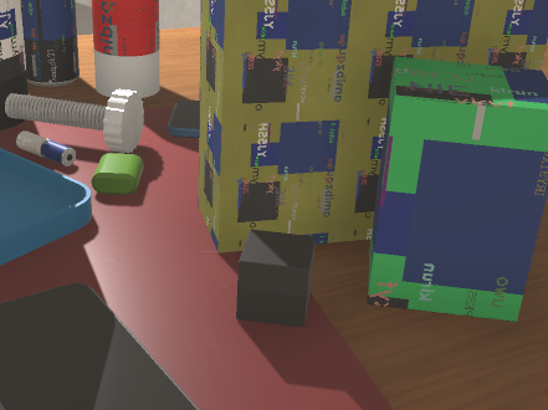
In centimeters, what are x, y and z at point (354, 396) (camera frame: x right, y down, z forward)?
(3.9, 9.3, 38.6)

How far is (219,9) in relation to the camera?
445 mm

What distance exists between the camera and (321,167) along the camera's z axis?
0.492 meters

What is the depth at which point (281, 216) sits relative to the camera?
50.0 cm

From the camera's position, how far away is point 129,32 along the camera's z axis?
0.719 m

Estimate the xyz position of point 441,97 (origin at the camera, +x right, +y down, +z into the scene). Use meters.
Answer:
(0.085, -0.054, 0.407)

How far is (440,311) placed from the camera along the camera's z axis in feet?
1.503

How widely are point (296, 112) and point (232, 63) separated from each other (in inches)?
1.93

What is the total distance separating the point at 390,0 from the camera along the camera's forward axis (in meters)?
0.455

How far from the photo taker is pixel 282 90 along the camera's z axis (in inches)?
18.19

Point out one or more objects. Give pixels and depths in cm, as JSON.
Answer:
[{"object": "box", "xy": [333, 77], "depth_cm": 46.7}, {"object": "can", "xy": [47, 6], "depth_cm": 72.7}]

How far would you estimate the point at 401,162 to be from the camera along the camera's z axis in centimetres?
42.1
